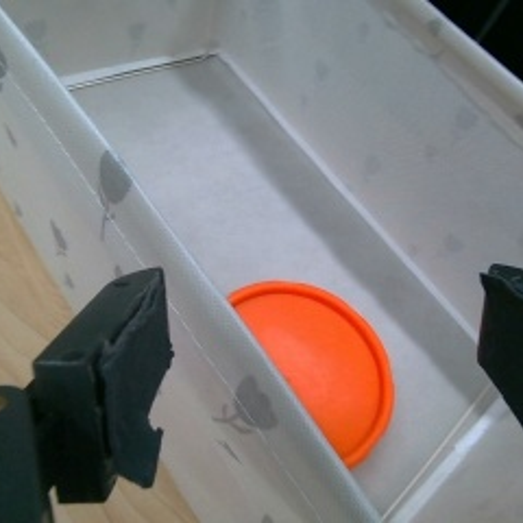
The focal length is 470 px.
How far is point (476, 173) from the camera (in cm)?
36.9
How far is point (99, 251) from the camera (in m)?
0.212
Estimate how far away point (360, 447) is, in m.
0.326
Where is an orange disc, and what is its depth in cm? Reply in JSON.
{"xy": [321, 365], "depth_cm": 35.7}
